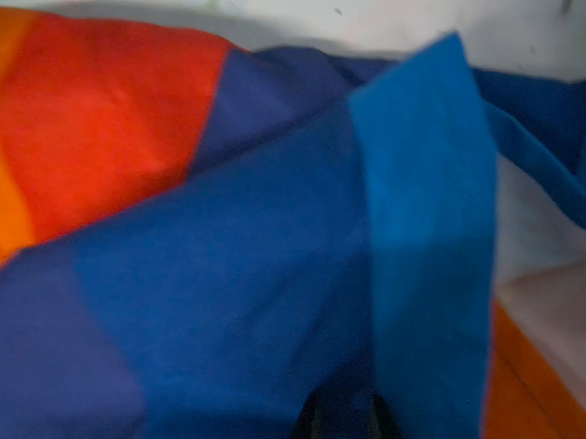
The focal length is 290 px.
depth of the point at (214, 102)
about 4.5 inches

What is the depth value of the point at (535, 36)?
about 4.6 inches

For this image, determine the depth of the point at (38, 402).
about 3.5 inches

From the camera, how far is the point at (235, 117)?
about 4.4 inches

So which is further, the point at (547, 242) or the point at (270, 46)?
the point at (270, 46)

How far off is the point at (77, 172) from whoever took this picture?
about 4.3 inches

